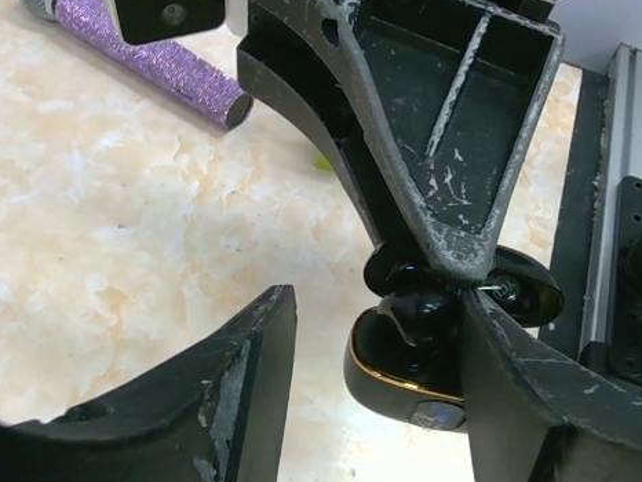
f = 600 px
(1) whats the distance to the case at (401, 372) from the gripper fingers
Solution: 1.8 cm
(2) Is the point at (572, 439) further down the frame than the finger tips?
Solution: yes
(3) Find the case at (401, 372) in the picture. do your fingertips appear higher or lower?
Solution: higher
